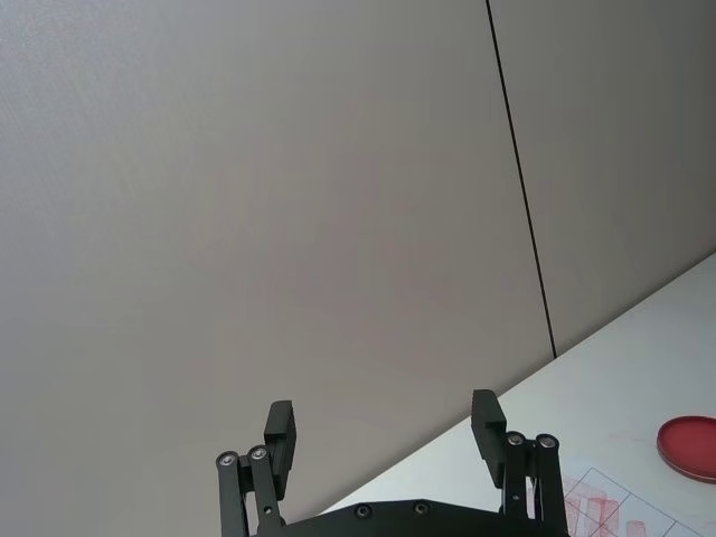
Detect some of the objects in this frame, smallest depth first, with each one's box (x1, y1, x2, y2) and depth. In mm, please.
1. white paper with grid: [560, 458, 701, 537]; 326 mm
2. red plate: [657, 416, 716, 483]; 360 mm

